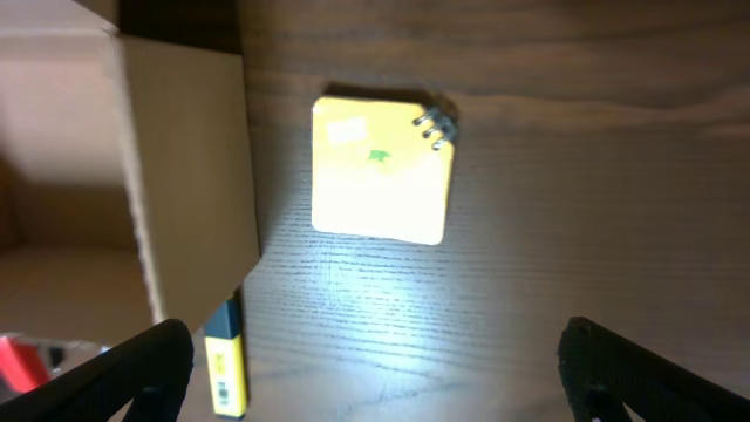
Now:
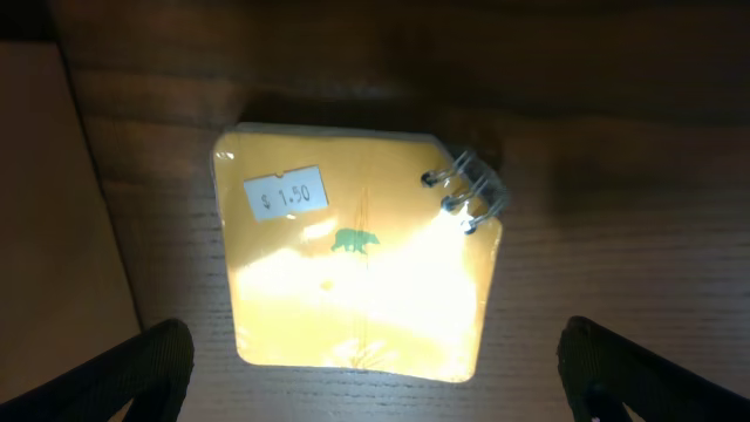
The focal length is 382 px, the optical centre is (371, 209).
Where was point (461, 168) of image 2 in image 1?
[431, 115]
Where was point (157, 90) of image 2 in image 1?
[285, 79]
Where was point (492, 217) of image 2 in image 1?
[448, 141]
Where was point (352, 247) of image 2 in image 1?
[377, 159]
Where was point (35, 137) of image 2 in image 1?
[233, 98]
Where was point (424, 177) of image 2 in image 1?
[414, 121]
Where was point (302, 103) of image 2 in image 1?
[356, 86]
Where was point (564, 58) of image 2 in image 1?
[486, 65]
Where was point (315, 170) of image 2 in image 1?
[362, 116]
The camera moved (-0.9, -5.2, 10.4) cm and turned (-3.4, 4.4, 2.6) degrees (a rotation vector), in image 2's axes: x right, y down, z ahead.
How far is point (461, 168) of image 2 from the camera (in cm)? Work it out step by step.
Match in image 1: (431, 115)
Lens distortion: small
Without the rotation = (431, 115) rotated by (3.4, -4.4, -2.6) degrees = (397, 90)
Parallax in y = 90 - 168 = -78 px
Pixels from centre = 90 - 209 = -119 px
Depth = (focal length · move down - pixels from centre · move ahead) / parallax = (382 · (-5.2) - (-119) · 10.4) / (-78) = (-1986.4 - (-1237.6)) / (-78) = -748.8 / (-78) = 9.6 cm
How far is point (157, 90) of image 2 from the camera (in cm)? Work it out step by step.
Match in image 1: (285, 79)
Lens distortion: small
Without the rotation = (285, 79) rotated by (3.4, -4.4, -2.6) degrees = (245, 55)
Parallax in x = 245 - 157 = 88 px
Pixels from centre = 245 - 371 = -126 px
Depth = (focal length · move right - pixels from centre · move ahead) / parallax = (382 · (-0.9) - (-126) · 10.4) / 88 = (-343.8 - (-1310.4)) / 88 = 966.6 / 88 = 11.0 cm
